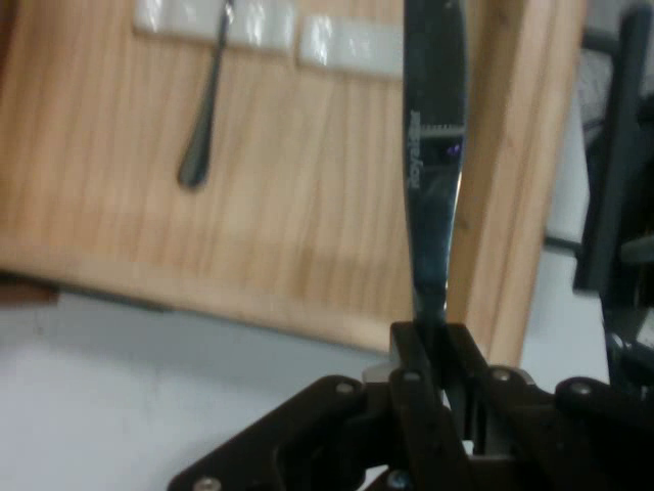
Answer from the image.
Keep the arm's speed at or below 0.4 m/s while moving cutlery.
1. Between the point at <98, 208> and the knife @ <430, 153>, what's the distance? Roughly is fine.
I'd say 340 mm.
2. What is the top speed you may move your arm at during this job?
I may move my arm at up to 0.4 m/s.
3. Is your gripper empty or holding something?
Holding something
4. Estimate the camera's range to the knife @ <430, 153>. Roughly is fine.
About 162 mm.
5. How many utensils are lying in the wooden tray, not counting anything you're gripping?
Just one
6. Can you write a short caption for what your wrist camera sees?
A black gripper holds a shiny metal utensil above a wooden tray.
